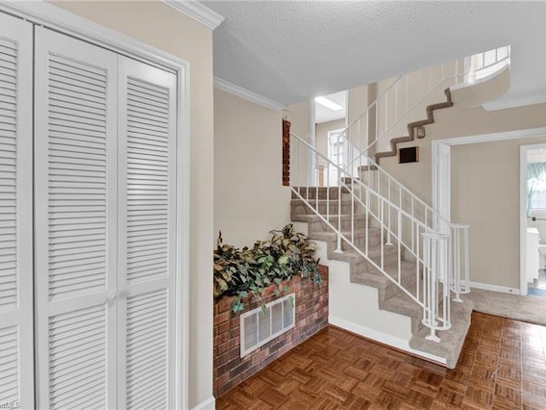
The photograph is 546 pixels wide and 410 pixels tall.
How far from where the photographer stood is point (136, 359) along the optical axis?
1.50 metres

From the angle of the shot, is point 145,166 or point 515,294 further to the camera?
point 515,294

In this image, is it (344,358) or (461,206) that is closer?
(344,358)

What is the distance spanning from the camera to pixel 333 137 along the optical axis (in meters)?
7.23

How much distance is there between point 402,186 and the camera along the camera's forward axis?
11.9 ft

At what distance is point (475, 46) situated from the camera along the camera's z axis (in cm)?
198

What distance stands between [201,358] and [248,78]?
2267 millimetres

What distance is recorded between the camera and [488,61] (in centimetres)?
414

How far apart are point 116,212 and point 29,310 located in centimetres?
49

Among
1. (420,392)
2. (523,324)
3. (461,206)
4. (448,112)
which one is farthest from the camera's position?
(461,206)

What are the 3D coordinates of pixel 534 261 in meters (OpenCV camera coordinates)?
(4.10, 0.88, 4.35)

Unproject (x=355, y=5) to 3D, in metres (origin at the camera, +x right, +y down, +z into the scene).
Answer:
(0.46, -1.12, 1.60)

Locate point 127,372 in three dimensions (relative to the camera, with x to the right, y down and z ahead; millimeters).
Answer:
(-718, 830, 1472)

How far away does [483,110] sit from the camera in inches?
130

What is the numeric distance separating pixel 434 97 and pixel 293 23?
9.66 ft

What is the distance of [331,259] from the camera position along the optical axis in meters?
3.04

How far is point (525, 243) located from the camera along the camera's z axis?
3826 mm

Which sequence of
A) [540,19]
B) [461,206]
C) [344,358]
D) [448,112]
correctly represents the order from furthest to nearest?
[461,206] > [448,112] > [344,358] > [540,19]

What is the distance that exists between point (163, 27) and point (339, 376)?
2.59 metres

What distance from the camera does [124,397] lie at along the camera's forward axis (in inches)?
57.6

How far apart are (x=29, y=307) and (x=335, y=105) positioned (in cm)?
602

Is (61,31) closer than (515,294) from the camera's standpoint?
Yes

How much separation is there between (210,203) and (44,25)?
108 cm
